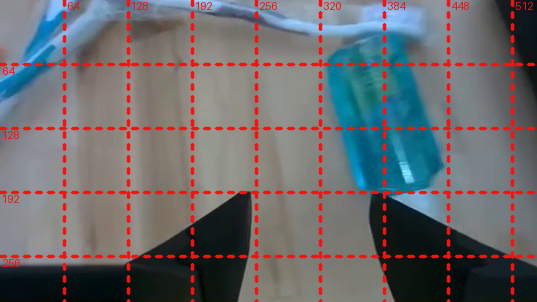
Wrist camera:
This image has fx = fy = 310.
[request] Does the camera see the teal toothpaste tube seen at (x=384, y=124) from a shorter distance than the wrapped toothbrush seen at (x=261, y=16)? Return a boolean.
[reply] True
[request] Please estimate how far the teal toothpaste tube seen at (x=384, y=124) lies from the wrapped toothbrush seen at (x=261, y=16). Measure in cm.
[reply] Approx. 9.1 cm
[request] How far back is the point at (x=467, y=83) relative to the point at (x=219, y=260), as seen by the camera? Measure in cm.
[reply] Approx. 6.5 cm
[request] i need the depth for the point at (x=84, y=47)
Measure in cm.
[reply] Approx. 21.4 cm
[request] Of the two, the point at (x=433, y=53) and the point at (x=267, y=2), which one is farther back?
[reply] The point at (x=267, y=2)
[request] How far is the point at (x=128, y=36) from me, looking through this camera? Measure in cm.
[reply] Approx. 20.3 cm
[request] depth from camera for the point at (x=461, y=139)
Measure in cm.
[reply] Approx. 13.3 cm
